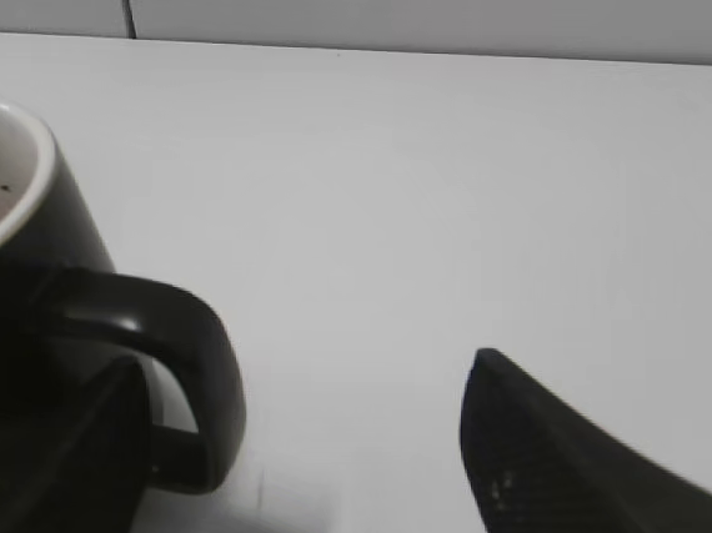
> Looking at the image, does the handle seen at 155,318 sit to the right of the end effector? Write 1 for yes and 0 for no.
0
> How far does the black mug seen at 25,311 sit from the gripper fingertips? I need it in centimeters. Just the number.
5.4
